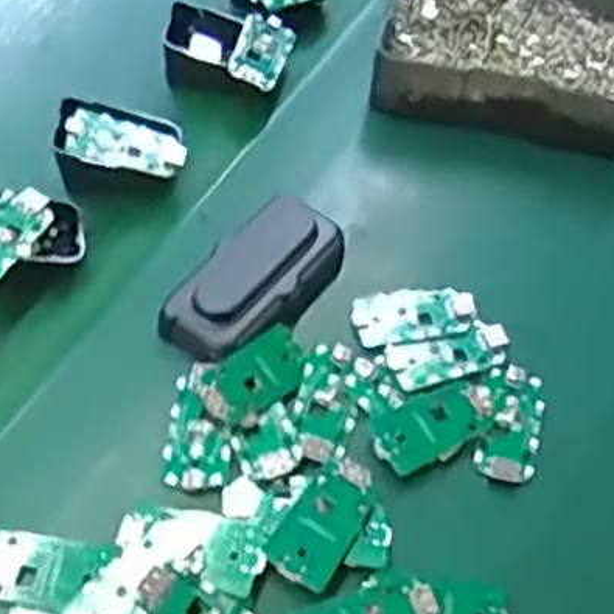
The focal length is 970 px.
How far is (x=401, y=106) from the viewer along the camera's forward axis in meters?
0.59

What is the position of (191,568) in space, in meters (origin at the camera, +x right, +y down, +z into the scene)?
(-0.050, 0.113, 0.417)

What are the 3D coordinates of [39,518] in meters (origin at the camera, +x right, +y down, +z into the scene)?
(-0.125, 0.099, 0.452)

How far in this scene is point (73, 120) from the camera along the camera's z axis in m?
0.54

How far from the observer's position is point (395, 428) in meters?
0.47

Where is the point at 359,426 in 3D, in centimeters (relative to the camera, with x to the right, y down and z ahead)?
(2.6, 5.8, 46.7)

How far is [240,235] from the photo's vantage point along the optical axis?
0.51 meters

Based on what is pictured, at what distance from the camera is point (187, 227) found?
540mm

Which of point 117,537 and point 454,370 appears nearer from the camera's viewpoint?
point 117,537

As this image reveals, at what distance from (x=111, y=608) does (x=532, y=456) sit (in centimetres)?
21.0

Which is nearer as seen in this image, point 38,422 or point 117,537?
point 117,537

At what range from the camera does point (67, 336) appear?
1.686 feet

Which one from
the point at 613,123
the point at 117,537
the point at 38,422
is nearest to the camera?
the point at 117,537

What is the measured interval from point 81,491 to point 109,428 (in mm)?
37

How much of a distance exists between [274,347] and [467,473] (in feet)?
0.37

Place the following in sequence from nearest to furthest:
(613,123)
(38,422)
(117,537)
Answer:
(117,537)
(38,422)
(613,123)

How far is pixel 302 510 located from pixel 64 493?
11.6 cm

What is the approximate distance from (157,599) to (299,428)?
106 mm

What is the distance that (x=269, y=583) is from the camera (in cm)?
42.1

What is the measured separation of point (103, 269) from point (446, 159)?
0.22 meters

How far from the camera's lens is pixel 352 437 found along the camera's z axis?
0.47 metres

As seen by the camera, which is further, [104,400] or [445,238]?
[445,238]

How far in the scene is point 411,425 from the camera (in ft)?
1.53
